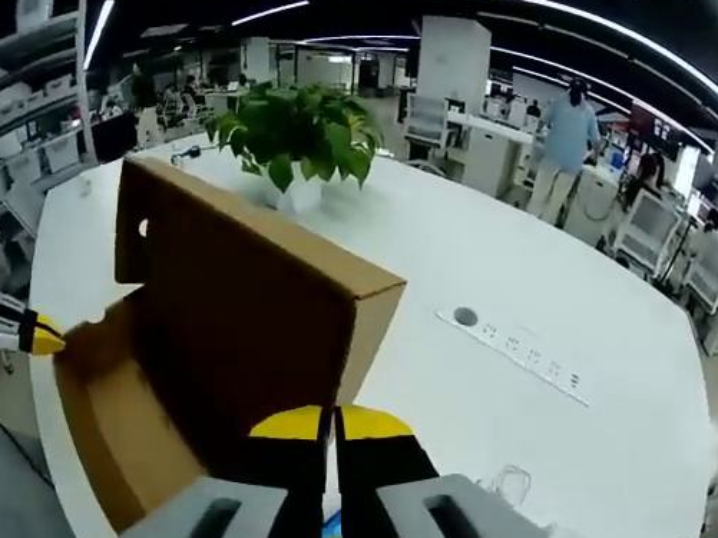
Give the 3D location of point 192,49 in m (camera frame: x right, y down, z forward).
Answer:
(-3.200, -4.500, 4.192)

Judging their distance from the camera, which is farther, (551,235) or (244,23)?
(244,23)

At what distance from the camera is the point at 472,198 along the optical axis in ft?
2.798

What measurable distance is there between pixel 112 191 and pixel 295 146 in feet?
2.490

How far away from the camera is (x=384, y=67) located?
5122 mm

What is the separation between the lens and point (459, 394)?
0.334 metres

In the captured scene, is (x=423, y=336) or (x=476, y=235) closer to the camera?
(x=423, y=336)

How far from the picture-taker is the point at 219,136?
55.3 centimetres

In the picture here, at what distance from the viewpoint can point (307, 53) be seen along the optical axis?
17.179ft

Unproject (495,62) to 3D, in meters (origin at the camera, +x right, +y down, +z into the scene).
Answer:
(2.867, -4.165, 4.617)

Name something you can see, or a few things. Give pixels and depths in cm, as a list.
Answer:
- power strip [516,354]: 38.9 cm

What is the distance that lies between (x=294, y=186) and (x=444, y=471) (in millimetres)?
587

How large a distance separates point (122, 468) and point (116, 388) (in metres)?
0.112

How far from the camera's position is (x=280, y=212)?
2.183ft

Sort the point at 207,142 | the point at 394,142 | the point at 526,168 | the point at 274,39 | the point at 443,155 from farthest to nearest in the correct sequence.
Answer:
the point at 274,39 > the point at 394,142 > the point at 443,155 > the point at 526,168 > the point at 207,142

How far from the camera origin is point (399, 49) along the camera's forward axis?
4.786 meters

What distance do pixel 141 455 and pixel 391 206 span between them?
705 millimetres

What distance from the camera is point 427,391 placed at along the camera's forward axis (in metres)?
0.336
